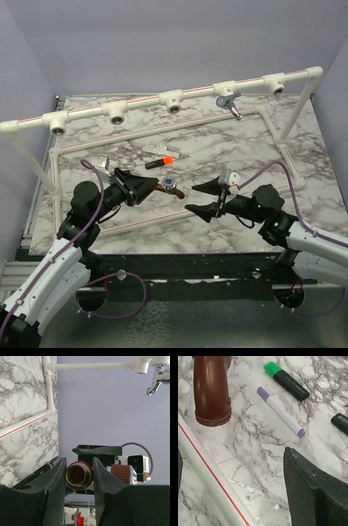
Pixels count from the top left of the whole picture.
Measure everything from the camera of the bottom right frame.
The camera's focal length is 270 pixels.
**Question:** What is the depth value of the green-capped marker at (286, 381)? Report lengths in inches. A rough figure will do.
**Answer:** 19 inches

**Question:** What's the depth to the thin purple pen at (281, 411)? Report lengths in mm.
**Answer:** 450 millimetres

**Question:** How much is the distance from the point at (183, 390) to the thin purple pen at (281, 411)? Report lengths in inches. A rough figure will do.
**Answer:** 7 inches

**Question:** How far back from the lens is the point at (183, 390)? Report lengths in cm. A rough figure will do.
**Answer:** 48 centimetres

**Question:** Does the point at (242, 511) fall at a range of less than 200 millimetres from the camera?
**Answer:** No

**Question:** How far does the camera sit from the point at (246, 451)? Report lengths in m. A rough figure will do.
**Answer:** 0.41 metres

